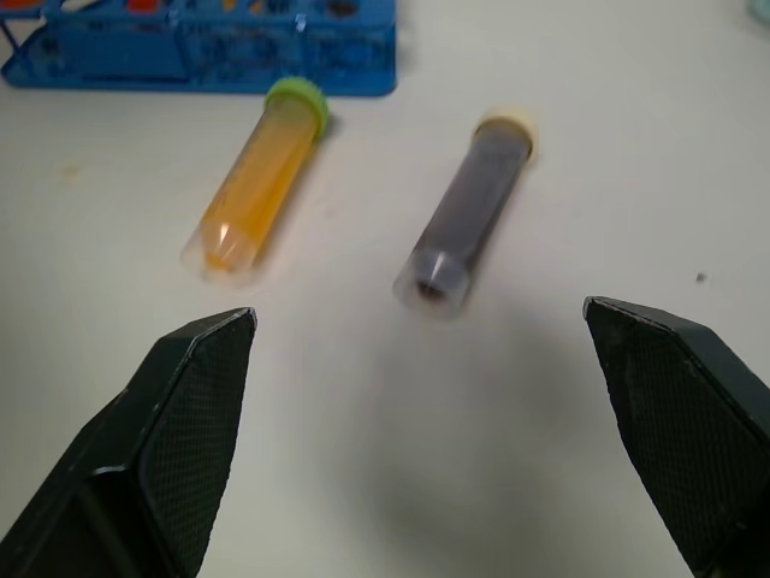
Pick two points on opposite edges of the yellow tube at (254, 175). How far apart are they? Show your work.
Real span ≈ 3.0 cm
Opposite edges: (233, 164), (289, 193)
Span in the image = √((289 − 233)² + (193 − 164)²) = 63 px
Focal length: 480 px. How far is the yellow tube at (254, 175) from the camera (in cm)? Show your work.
Depth = focal length × real span / span in the image = 480 × 3.0 / 63 = 22.9 cm
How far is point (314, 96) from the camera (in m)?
0.250
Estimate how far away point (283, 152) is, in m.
0.234
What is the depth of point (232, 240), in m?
0.206
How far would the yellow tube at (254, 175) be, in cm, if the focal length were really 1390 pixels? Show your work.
Depth = focal length × real span / span in the image = 1390 × 3.0 / 63 = 66.2 cm
